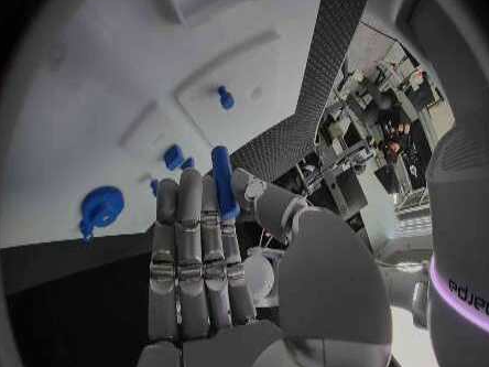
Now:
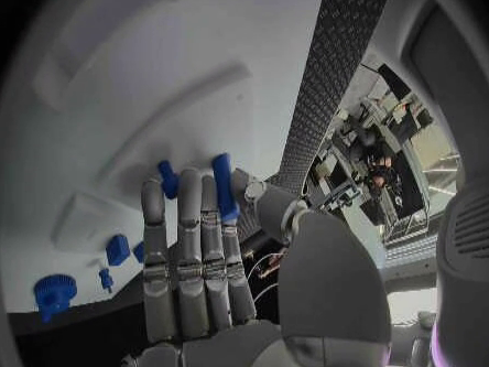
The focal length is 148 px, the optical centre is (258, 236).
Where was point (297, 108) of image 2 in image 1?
[309, 60]
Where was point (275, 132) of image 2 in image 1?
[293, 77]
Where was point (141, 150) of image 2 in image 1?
[210, 75]
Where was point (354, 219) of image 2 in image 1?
[367, 185]
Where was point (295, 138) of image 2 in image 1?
[308, 84]
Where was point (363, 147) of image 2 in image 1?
[379, 110]
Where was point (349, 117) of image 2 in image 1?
[365, 79]
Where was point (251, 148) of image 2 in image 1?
[276, 87]
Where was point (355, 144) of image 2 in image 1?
[370, 108]
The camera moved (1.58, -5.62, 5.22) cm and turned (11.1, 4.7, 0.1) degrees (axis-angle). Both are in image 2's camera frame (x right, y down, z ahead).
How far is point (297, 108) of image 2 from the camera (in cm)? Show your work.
Same point in image 1: (309, 60)
Lens distortion: too large to triangulate
Estimated depth ≈ 12.8 cm
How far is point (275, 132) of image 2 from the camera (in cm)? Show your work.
Same point in image 1: (293, 77)
Lens distortion: too large to triangulate
Estimated depth ≈ 14.1 cm
